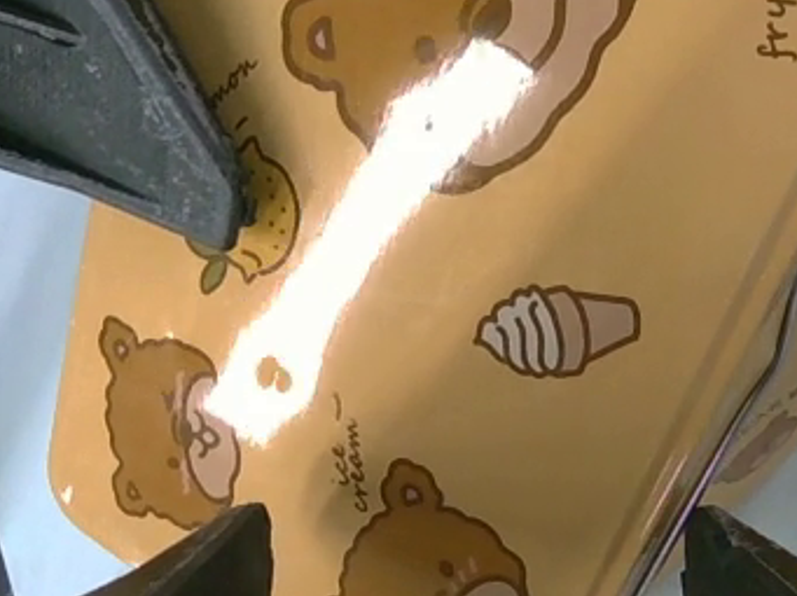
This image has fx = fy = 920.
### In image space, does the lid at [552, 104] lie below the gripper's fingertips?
no

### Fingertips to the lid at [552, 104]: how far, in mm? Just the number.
66

